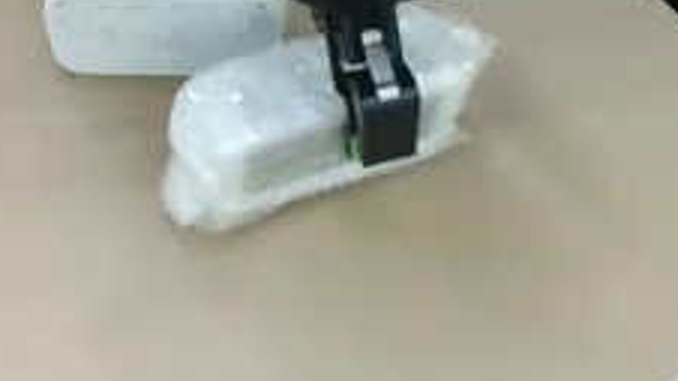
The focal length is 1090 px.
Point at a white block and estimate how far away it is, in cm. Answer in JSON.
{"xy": [139, 7], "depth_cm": 57.7}
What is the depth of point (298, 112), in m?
0.519
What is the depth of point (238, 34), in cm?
60.1
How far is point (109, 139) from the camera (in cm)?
59.8
